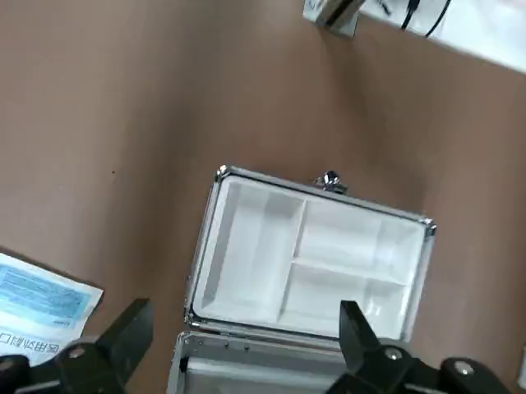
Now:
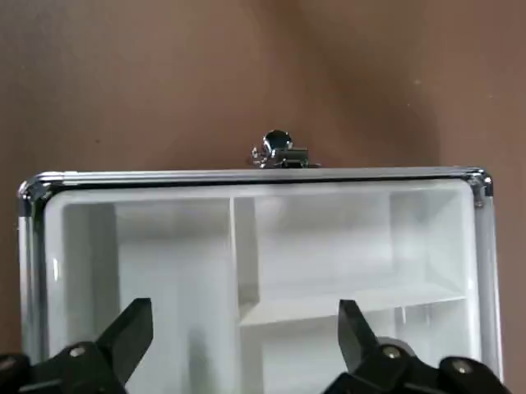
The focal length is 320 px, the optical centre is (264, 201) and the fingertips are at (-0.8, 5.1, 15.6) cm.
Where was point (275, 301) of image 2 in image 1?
[308, 258]
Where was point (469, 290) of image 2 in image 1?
[409, 282]
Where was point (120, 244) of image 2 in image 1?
[238, 205]
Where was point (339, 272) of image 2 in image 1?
[342, 255]
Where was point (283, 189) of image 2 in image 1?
[331, 203]
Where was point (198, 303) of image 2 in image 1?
[266, 248]
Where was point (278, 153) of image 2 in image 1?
[332, 184]
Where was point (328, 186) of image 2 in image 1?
[353, 208]
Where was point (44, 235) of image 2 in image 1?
[219, 192]
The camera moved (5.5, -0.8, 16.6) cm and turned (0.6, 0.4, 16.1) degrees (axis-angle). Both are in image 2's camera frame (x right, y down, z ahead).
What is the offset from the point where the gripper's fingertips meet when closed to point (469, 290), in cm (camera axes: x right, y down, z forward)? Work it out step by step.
In image 1: (409, 282)
Lens distortion: small
Without the rotation = (409, 282) rotated by (-0.6, -0.4, -16.1) degrees = (424, 242)
Disparity in y = 242 − 290 = -48 px
Pixels from centre = 242 − 201 = 41 px
Depth = (focal length × move down − pixels from centre × move ahead) / disparity = (320 × (-0.8) − 41 × 16.6) / (-48) = (-256 − 680.6) / (-48) = -936.6 / (-48) = 19.5 cm
Right of the camera ≈ 12.7 cm
Down from the camera ≈ 5.5 cm
Offset = (right, down, depth) − fingertips = (12.7, 5.5, 19.5) − (-0.8, 5.1, 15.6) = (13.5, 0.4, 3.9) cm
Between the fingers? no
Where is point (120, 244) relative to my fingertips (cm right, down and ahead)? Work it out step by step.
In image 1: (238, 205)
Lens distortion: small
Without the rotation = (238, 205) rotated by (-0.6, -0.4, -16.1) degrees = (238, 216)
Disparity in x = 238 − 120 = 118 px
Pixels from centre = 238 − 264 = -26 px
Depth = (focal length × move right − pixels from centre × move ahead) / disparity = (320 × 5.5 − (-26) × 16.6) / 118 = (1760 − (-431.6)) / 118 = 2191.6 / 118 = 18.6 cm
Right of the camera = (x − centre x) × depth / focal length = (120 − 264) × 18.6 / 320 = -8.4 cm
Down from the camera = (y − centre y) × depth / focal length = (244 − 201) × 18.6 / 320 = 2.5 cm
Offset = (right, down, depth) − fingertips = (-8.4, 2.5, 18.6) − (-0.8, 5.1, 15.6) = (-7.6, -2.6, 3.0) cm
Between the fingers? no
